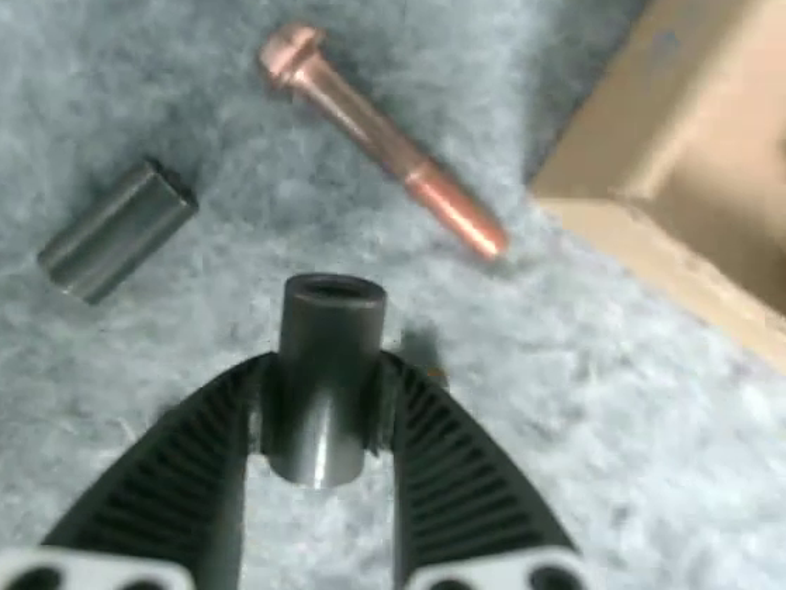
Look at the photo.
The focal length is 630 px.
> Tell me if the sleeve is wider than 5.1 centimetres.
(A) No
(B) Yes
(A)
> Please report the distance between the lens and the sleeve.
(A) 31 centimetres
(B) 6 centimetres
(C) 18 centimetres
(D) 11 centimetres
(D)
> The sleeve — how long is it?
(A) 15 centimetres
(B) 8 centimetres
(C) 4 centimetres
(C)
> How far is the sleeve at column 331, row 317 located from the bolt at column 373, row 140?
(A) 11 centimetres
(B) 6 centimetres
(B)
